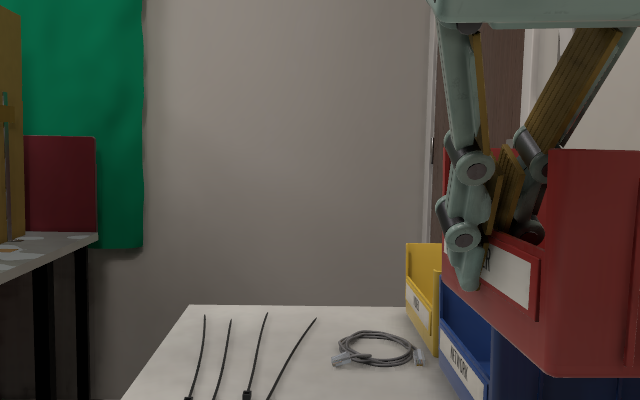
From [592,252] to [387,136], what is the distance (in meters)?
1.807

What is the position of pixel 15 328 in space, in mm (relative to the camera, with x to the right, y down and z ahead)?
(-1120, 473, 2073)

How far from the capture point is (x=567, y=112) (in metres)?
0.287

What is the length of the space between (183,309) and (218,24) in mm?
1040

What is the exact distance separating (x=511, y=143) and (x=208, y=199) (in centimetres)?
118.8

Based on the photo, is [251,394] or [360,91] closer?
[251,394]

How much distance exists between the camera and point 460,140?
303 millimetres

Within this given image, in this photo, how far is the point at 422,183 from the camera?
206.6 cm

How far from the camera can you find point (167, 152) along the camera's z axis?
79.86 inches

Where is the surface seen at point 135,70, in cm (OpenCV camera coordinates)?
(-63.9, -44.8, 195.0)

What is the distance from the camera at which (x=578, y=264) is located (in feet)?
0.859

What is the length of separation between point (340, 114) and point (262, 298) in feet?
2.410

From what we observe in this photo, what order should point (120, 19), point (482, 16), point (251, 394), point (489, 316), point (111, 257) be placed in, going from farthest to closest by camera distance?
point (111, 257), point (120, 19), point (251, 394), point (489, 316), point (482, 16)

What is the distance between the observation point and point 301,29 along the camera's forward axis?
6.566ft

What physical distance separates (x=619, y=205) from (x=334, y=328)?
0.580 m

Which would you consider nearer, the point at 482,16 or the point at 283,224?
the point at 482,16

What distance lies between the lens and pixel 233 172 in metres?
2.042

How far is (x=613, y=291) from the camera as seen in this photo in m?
0.264

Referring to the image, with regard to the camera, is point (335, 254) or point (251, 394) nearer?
point (251, 394)

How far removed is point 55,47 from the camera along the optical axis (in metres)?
1.940

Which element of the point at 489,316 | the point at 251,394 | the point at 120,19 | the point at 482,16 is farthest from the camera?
the point at 120,19

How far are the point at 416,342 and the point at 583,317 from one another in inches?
19.70

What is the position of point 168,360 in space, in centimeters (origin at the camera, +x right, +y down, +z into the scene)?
(-18.0, 19.0, 66.8)
